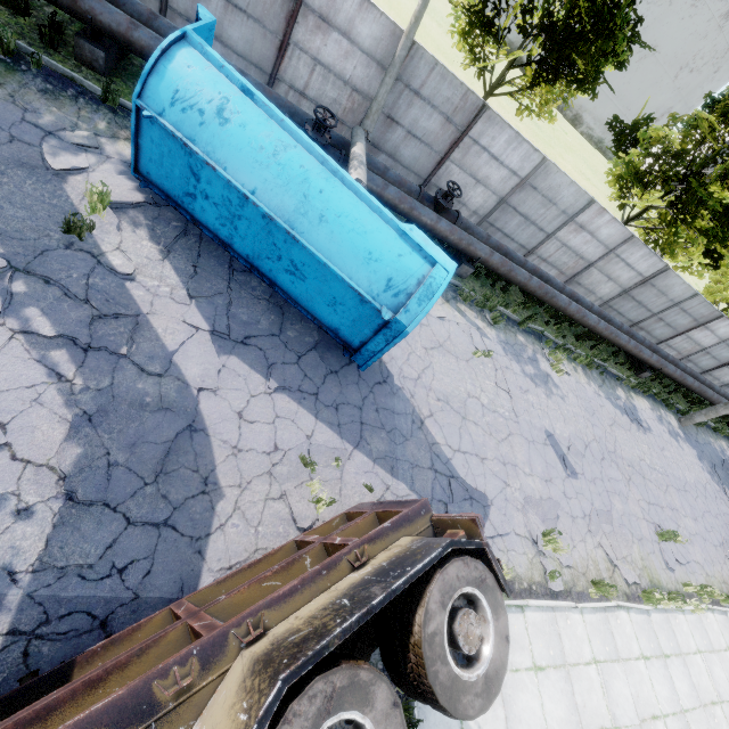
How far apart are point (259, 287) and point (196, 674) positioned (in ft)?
20.9

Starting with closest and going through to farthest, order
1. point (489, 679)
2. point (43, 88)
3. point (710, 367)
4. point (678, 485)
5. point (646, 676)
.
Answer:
point (489, 679) < point (43, 88) < point (646, 676) < point (678, 485) < point (710, 367)

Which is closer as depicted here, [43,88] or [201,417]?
[201,417]

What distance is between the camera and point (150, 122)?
18.7 ft

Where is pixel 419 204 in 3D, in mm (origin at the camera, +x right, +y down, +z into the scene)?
(1655, -4795, 10922)

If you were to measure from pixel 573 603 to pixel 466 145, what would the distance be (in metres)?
13.3

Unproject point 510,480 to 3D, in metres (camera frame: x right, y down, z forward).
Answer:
(3.65, 2.89, 9.10)

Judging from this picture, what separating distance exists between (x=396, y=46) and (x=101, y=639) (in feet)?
45.2

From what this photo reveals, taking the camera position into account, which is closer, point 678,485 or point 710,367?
point 678,485

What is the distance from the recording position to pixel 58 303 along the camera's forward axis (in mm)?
5367

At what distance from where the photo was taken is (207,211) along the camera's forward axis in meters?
6.46

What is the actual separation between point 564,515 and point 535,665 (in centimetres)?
379

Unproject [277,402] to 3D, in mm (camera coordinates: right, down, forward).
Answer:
(-1576, 690, 6594)

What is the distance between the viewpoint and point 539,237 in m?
15.1

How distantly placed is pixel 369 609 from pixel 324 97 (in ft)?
42.7

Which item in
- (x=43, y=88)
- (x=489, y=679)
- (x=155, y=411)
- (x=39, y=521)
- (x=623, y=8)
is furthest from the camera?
(x=623, y=8)

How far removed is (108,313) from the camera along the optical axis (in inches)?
222

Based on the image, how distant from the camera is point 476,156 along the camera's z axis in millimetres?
12430

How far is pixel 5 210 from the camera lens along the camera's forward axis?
5.59 meters

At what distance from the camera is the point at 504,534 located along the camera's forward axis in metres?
8.07

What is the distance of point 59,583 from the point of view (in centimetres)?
404

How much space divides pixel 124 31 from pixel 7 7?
254 centimetres

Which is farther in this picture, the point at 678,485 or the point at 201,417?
the point at 678,485
